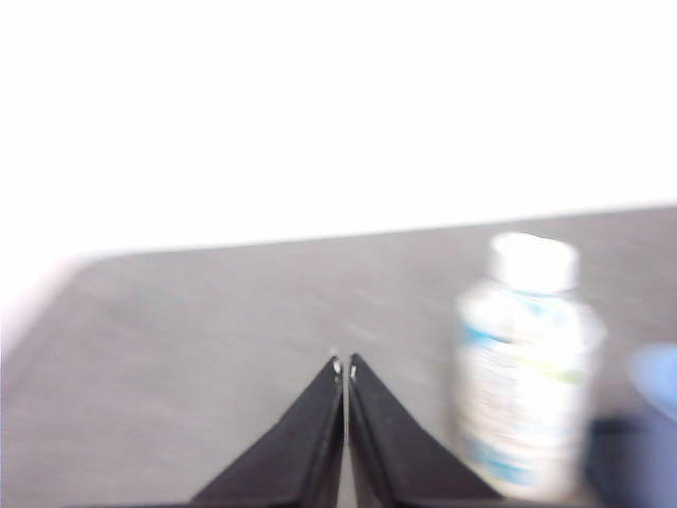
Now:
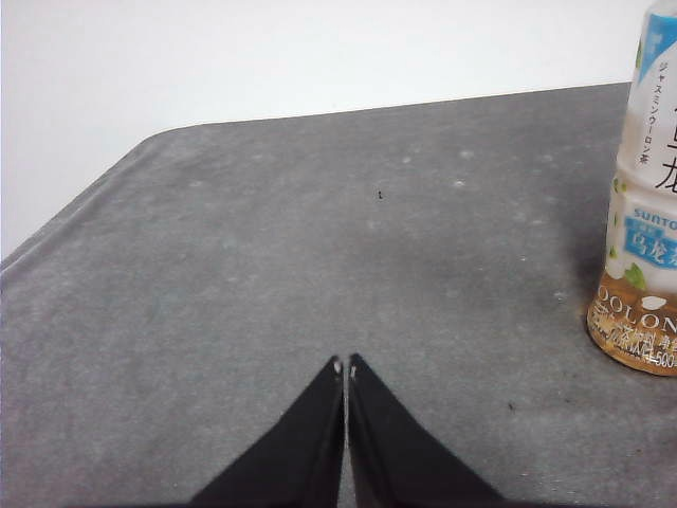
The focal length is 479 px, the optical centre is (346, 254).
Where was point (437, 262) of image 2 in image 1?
hidden
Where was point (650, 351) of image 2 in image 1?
out of view
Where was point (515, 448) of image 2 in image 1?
out of view
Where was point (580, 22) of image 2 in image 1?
[453, 173]
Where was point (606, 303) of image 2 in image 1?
hidden
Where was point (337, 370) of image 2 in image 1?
on the gripper
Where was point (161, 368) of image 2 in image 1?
out of view
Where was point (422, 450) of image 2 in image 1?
on the gripper
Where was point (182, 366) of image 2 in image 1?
out of view
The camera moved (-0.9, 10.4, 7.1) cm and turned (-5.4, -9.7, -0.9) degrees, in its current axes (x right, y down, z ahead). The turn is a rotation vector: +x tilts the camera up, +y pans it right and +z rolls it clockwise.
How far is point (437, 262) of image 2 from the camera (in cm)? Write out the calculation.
Match in image 1: hidden, so can't triangulate
Estimated depth ~ 35.8 cm
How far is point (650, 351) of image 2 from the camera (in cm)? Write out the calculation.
Match in image 1: out of view, so can't triangulate
Estimated depth ~ 24.6 cm
